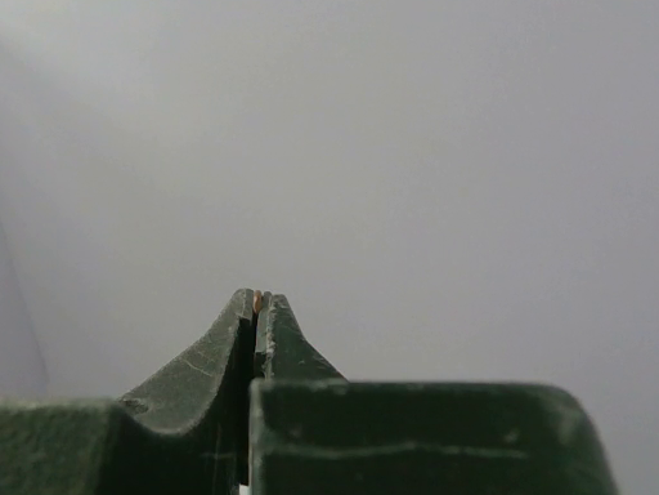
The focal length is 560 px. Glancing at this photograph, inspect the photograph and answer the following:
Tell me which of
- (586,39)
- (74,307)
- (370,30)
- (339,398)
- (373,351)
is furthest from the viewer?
(74,307)

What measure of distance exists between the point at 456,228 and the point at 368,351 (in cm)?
22.1

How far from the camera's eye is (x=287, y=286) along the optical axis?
0.809 meters

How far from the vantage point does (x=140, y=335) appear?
0.935 meters

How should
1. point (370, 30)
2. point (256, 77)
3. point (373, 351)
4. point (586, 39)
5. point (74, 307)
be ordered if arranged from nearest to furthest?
point (586, 39) < point (370, 30) < point (256, 77) < point (373, 351) < point (74, 307)

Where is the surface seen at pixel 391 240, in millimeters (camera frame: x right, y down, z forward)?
(79, -10, 736)

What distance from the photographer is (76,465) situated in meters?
0.030

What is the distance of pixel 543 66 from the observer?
61.1cm

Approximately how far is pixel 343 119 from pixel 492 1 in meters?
0.210

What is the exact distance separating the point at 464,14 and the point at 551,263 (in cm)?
30.3

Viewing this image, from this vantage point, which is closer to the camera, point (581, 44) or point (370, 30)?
point (581, 44)

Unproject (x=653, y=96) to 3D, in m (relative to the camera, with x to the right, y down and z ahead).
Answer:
(0.328, -0.154, 0.590)

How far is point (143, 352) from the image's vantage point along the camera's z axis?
948 mm

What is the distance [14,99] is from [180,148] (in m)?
0.313

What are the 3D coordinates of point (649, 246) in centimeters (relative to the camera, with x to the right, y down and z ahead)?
(35.1, -0.1, 64.3)

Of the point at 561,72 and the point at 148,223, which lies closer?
the point at 561,72

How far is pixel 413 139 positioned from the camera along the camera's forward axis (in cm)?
68.3

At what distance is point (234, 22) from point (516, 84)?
350 millimetres

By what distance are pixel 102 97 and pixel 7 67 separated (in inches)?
7.36

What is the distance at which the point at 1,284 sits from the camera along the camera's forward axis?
95.6 cm

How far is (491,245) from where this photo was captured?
2.291 feet

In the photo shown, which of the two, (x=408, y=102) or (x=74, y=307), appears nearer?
(x=408, y=102)

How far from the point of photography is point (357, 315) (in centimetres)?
79.0
